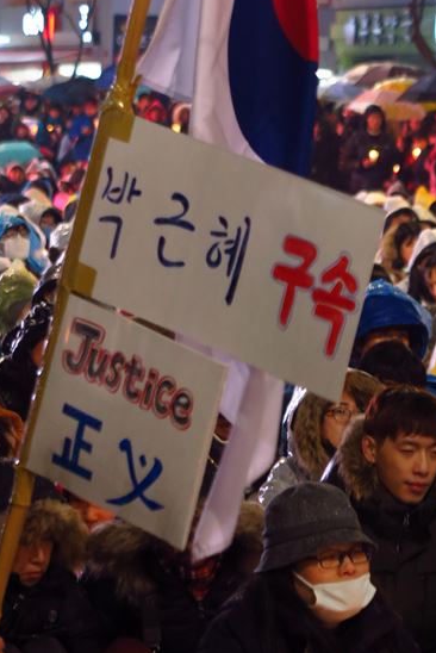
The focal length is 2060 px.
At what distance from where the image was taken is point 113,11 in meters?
67.4

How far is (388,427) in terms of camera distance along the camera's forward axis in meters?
6.29

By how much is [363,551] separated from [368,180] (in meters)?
17.3

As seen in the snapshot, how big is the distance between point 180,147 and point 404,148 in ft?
62.7

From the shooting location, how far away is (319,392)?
428cm

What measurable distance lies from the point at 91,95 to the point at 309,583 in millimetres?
33110

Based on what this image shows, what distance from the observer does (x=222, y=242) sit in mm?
4450

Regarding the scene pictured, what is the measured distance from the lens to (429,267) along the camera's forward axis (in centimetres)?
1200

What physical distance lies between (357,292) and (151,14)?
171 ft

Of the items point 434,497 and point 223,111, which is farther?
point 434,497

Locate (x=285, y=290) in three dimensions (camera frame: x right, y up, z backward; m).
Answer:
(0.14, 0.08, -4.36)

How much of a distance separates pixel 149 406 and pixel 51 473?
1.05 feet

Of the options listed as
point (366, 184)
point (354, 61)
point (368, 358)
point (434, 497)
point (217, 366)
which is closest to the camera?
point (217, 366)

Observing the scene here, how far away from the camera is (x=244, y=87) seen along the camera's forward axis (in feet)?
16.7

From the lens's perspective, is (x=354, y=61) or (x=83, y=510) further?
(x=354, y=61)

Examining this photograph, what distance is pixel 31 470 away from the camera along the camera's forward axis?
4713 millimetres

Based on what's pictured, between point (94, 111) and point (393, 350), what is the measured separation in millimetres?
23945

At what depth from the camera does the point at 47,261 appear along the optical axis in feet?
49.9

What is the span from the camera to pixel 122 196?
4.62 meters

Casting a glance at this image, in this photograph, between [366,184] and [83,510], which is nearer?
[83,510]

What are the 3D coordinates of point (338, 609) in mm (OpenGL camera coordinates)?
(306, -714, -5209)

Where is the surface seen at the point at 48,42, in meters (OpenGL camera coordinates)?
(-4.66, 7.80, -56.34)

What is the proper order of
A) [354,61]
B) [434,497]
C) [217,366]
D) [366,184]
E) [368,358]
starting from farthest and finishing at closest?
[354,61] > [366,184] > [368,358] > [434,497] > [217,366]
